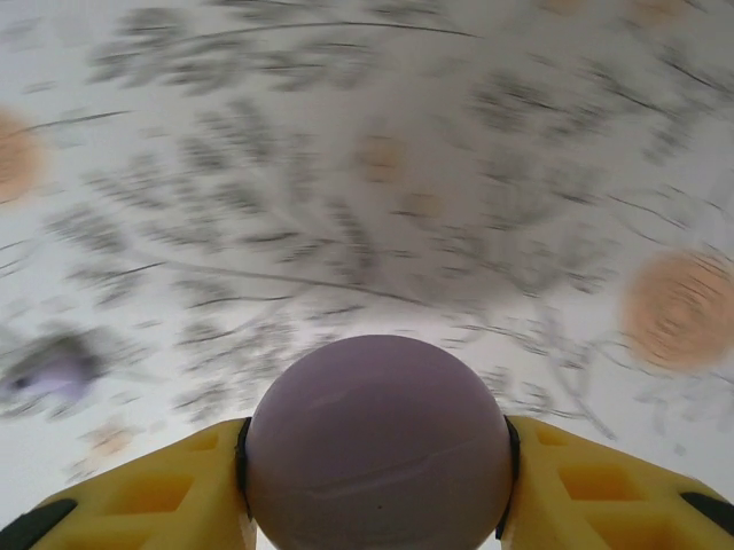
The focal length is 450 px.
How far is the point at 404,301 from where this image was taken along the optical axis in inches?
5.58

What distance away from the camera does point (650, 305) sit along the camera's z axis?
0.141 m

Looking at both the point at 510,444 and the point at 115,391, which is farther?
the point at 115,391

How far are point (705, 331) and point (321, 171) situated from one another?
13.2 cm

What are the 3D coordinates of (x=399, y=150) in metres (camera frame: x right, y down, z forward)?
(0.009, -0.037, 0.134)

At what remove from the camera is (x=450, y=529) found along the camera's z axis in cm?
7.3

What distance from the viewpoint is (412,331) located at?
0.143 metres

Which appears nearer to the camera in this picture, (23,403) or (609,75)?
(609,75)

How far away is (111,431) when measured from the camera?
0.151 metres

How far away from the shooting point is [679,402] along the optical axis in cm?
14.6

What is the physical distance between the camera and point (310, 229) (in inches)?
5.45

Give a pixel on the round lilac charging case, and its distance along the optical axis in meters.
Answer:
[379, 430], 0.073 meters

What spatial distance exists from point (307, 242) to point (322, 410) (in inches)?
2.88

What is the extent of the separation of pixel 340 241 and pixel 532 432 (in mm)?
80

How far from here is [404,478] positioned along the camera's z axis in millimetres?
72

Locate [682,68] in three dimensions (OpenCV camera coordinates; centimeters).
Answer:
(9.1, -6.0, 12.9)

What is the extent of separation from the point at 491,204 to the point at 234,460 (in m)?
0.100

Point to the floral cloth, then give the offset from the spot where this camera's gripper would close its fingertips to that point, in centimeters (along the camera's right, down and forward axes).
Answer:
[379,172], offset (0.1, -6.6, 4.2)

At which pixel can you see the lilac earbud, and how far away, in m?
(52, 372), 0.137 m
